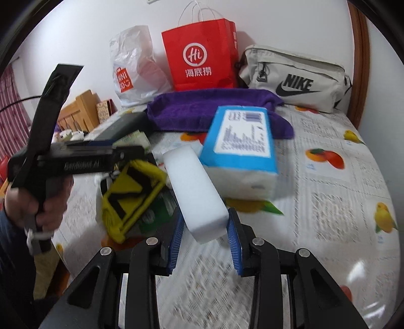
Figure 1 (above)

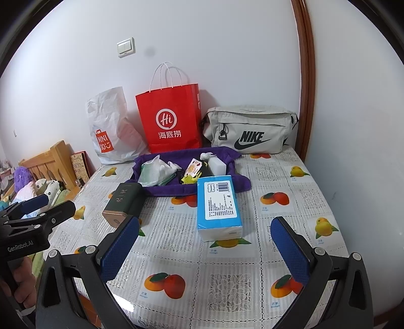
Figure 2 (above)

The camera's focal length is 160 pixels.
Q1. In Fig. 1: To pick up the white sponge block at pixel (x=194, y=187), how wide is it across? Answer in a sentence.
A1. I'd put it at 3.0 centimeters.

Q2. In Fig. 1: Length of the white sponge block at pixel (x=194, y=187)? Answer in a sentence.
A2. It measures roughly 8.4 centimeters.

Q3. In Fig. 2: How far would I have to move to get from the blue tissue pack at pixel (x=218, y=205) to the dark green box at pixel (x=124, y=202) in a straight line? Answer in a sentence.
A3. The distance is about 23.2 centimeters.

